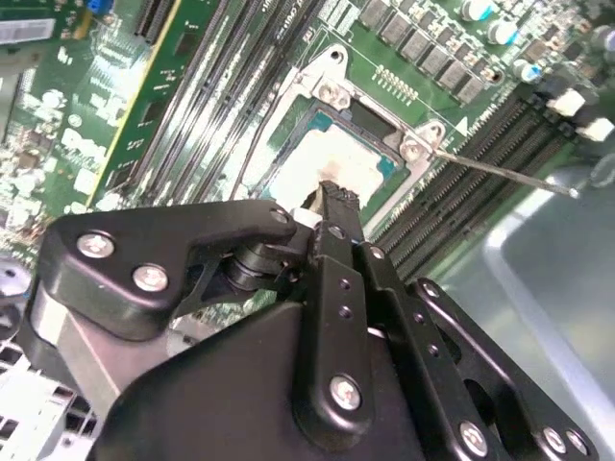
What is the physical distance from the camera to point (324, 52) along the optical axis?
0.511 ft

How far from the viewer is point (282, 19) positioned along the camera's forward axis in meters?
0.149

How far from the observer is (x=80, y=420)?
23.3 cm

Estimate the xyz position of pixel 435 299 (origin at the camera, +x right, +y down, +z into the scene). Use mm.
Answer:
(39, 21, 114)

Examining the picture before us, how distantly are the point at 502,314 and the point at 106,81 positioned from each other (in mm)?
204

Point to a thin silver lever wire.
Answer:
[500,171]

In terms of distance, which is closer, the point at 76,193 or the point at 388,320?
the point at 388,320

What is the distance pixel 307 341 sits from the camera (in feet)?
0.236

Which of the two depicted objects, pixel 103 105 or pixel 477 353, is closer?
pixel 477 353

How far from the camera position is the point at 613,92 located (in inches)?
6.51

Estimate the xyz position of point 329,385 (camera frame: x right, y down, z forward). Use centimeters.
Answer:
(0.4, 2.5, 6.2)

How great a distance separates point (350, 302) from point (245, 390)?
0.033 m

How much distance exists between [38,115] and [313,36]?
12.7 cm

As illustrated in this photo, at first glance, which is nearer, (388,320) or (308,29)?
(388,320)

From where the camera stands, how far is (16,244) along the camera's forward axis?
207mm

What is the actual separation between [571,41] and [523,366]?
0.134 metres

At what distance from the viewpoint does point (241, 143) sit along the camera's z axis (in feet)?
0.575

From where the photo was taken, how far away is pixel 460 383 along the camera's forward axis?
0.079 metres
